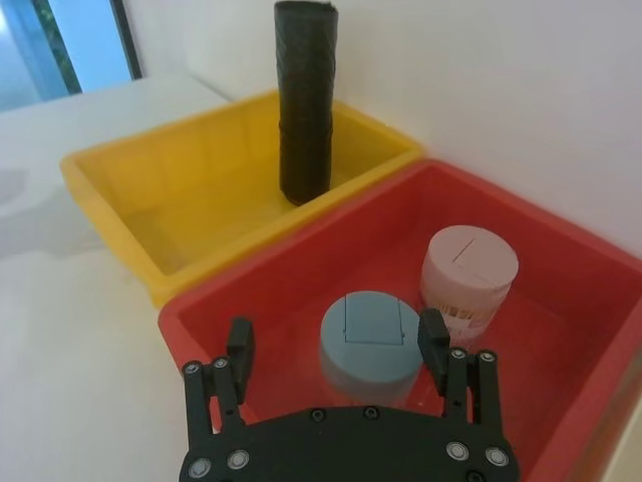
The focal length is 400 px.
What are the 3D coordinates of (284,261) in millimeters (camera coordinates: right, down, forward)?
(-24, 13, 243)

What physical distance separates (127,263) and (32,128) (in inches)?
14.01

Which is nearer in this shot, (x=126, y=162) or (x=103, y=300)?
(x=103, y=300)

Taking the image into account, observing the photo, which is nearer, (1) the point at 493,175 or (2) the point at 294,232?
(2) the point at 294,232

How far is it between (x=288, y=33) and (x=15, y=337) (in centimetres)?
28.1

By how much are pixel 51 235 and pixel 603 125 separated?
1.387ft

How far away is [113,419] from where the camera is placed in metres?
0.234

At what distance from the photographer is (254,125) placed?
0.389 metres

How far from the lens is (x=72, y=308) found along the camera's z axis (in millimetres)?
288

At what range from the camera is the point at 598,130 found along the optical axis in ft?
0.781

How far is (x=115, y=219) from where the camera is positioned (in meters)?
0.255

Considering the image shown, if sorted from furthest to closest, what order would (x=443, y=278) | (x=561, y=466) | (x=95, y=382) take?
(x=95, y=382), (x=443, y=278), (x=561, y=466)

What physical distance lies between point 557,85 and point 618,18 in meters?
0.043

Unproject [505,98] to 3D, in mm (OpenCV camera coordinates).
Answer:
(126, -99, 271)

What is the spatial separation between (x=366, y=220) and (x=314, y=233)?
5.1 centimetres

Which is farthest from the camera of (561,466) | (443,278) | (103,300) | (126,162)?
(126,162)

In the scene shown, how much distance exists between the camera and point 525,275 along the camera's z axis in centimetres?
28.8

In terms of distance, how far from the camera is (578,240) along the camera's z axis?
0.828 feet

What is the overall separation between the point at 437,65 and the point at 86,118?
42.0 centimetres

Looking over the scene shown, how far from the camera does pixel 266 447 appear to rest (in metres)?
0.103

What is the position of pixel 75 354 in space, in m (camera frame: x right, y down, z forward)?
(-0.166, 0.077, 0.263)

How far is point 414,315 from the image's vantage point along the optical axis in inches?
7.44

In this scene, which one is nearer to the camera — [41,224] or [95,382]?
[95,382]
